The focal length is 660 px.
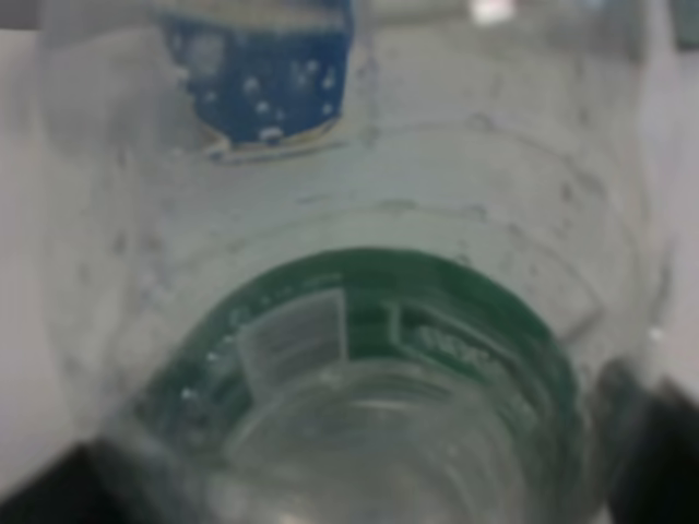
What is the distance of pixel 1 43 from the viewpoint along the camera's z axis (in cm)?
25.6

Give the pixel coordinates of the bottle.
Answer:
(382, 328)

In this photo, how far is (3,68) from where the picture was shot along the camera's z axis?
0.249 meters

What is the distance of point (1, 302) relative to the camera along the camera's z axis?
0.552 ft

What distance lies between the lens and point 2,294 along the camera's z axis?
171 millimetres
